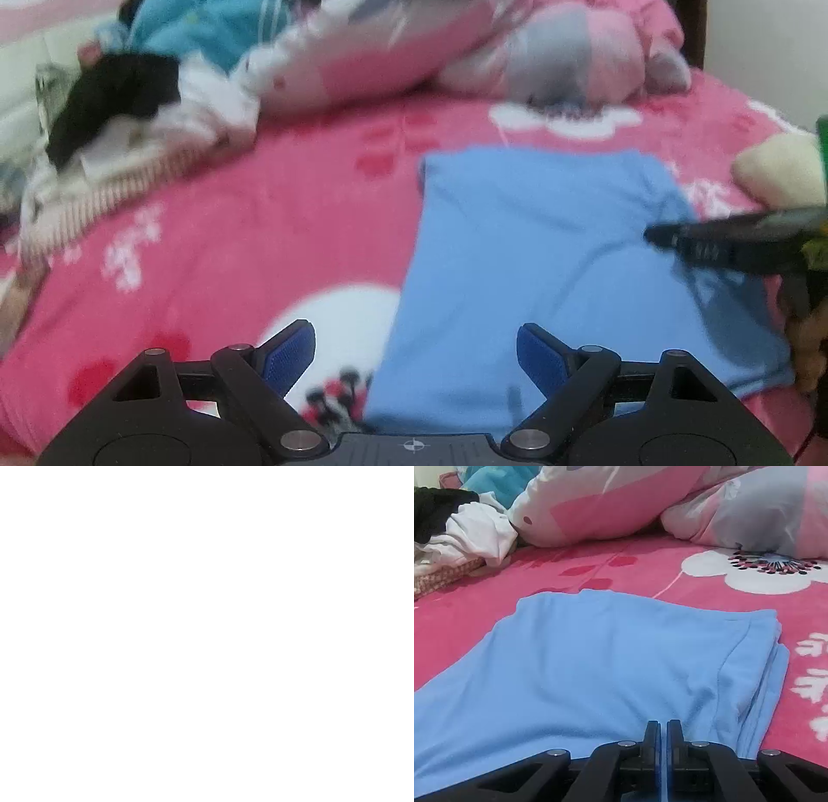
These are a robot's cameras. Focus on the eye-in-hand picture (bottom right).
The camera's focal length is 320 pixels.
Say the depth of the heaped quilt near (755, 499). In cm, please.
38.7

Which is more close to camera, the blue garment near (599, 667) or the spot at pixel (748, 506)?
blue garment near (599, 667)

Pick the farther one: the spot at pixel (776, 708) or the spot at pixel (814, 753).
spot at pixel (776, 708)

Please report the distance between the lens and the spot at pixel (748, 715). In cm, please.
15.4

